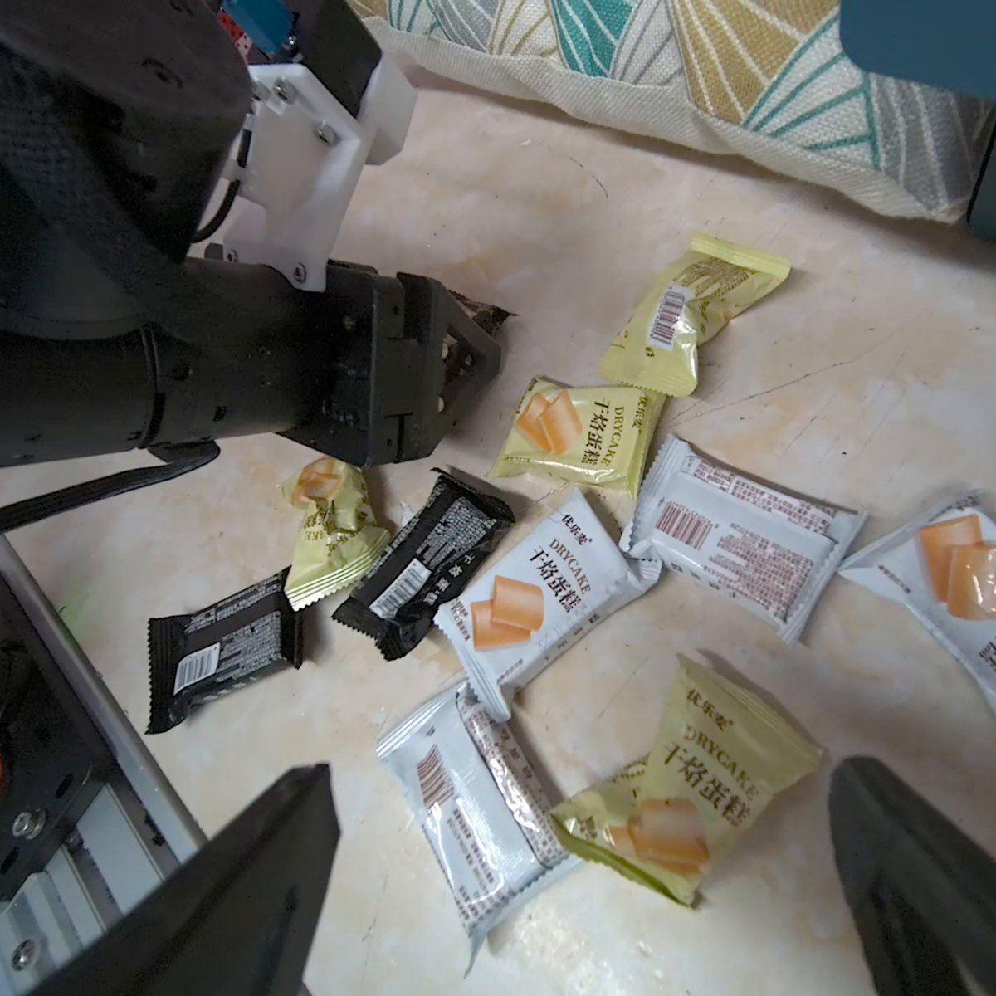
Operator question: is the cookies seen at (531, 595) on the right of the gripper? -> no
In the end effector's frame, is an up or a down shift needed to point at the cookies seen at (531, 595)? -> down
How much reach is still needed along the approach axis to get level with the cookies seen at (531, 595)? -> approximately 4.9 in
